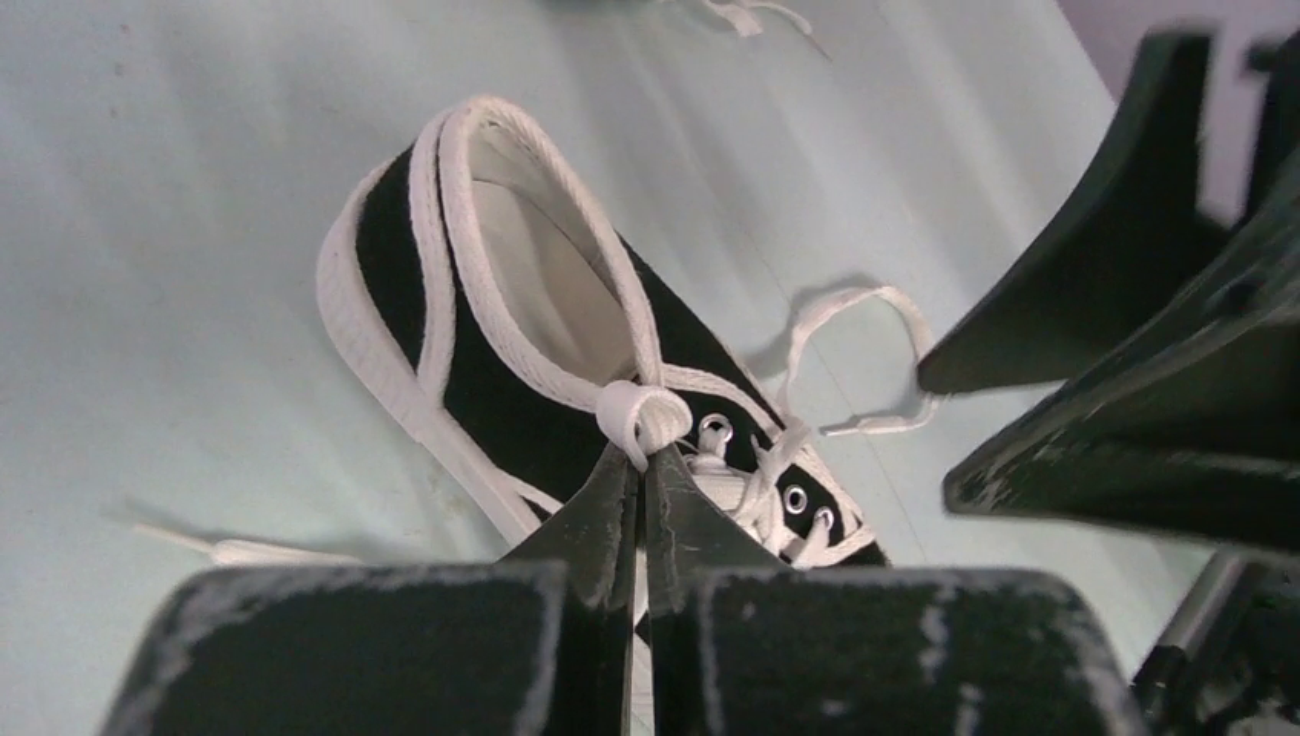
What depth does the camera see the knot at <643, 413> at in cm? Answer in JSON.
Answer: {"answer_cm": 12.6}
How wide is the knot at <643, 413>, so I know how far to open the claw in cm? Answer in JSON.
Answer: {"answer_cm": 1.6}
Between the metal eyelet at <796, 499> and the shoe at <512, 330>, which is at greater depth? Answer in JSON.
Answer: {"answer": "metal eyelet"}
